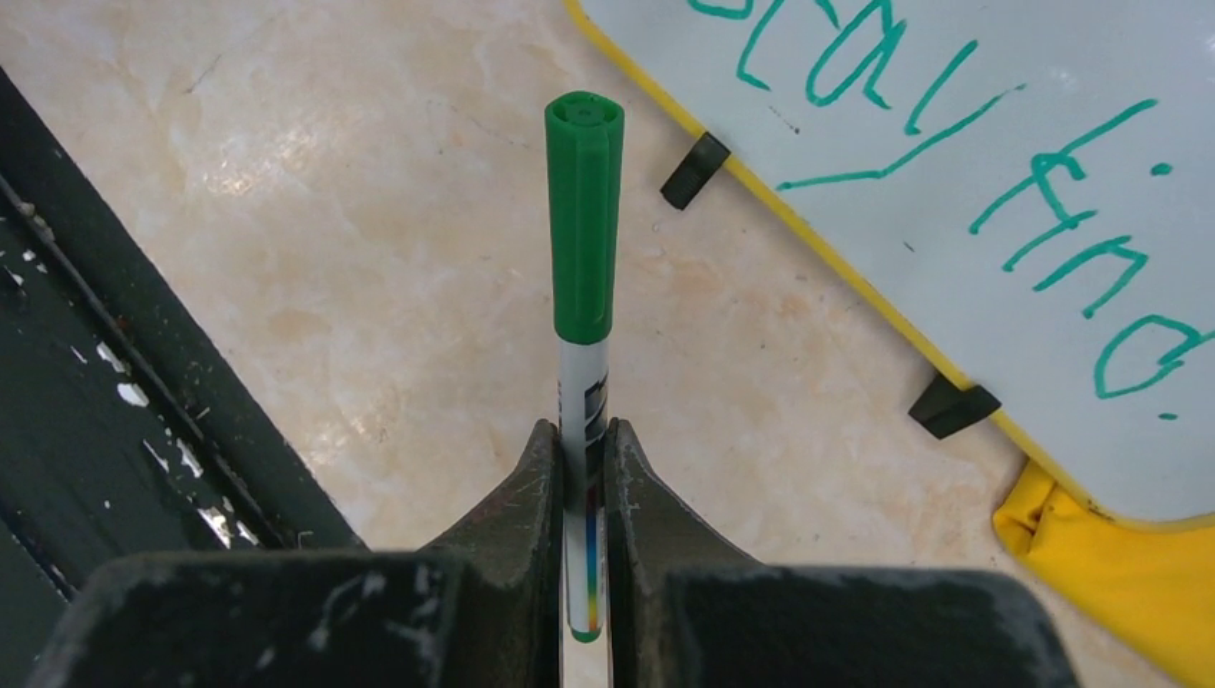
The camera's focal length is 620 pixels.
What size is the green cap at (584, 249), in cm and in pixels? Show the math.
Real size ≈ 4.2 cm
Edge pixels: (584, 92), (584, 343)
Size in the image = 343 − 92 = 251 px
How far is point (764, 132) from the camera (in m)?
0.236
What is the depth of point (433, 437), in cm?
25.6
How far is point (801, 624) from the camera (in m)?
0.032
